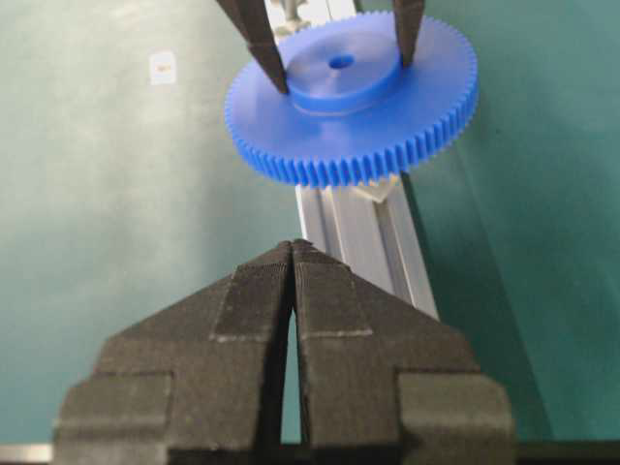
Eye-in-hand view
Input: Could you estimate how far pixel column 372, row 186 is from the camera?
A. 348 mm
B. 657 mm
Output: A. 348 mm
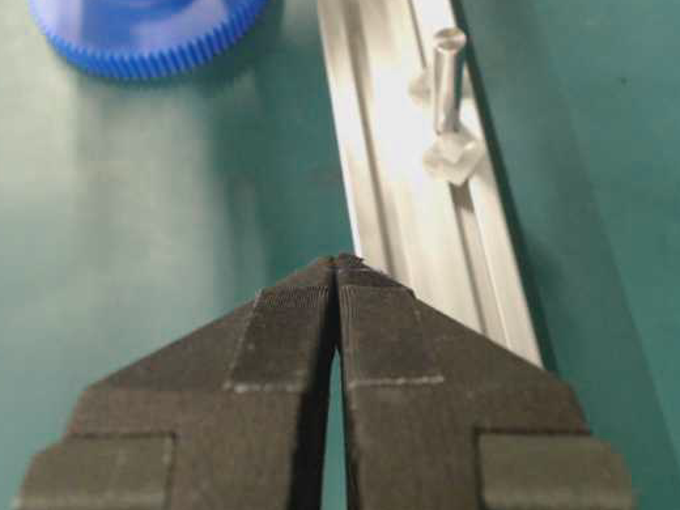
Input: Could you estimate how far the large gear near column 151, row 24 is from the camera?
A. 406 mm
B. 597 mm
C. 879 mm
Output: A. 406 mm
